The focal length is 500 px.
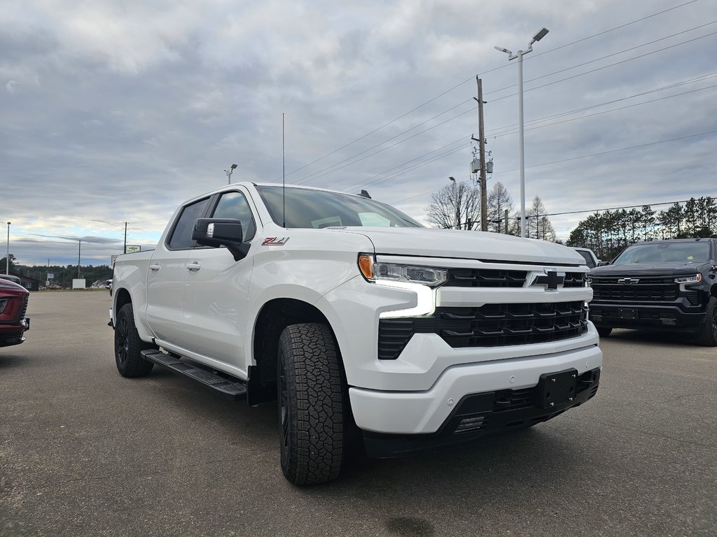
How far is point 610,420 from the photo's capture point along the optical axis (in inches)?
145

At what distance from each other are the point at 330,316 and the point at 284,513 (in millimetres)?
920

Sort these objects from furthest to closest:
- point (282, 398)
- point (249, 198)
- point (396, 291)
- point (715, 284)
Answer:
1. point (715, 284)
2. point (249, 198)
3. point (282, 398)
4. point (396, 291)

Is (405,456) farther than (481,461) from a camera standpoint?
No

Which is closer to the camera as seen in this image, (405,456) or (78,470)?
(405,456)

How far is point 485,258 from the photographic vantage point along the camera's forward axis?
2365 mm

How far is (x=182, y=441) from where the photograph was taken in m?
3.25

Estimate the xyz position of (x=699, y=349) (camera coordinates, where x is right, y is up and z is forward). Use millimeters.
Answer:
(4977, -1179, 7281)

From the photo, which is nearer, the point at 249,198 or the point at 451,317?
the point at 451,317

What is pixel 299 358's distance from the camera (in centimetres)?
242

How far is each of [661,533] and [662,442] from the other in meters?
1.31

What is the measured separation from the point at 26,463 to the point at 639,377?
5.35 metres

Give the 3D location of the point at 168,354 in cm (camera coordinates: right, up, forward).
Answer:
(-176, -80, 463)

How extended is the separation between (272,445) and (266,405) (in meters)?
1.01

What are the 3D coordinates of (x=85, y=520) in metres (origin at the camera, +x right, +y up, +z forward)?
(-1.20, -1.11, 2.21)

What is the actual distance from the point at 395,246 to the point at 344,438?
3.17ft

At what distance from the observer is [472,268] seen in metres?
2.30

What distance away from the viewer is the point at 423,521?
2227 mm

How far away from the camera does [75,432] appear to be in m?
3.40

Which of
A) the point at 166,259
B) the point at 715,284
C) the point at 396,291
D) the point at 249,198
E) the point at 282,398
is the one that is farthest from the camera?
the point at 715,284

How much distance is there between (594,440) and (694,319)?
5105mm

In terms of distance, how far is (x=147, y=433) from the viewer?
3389mm

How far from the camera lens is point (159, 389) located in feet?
15.6
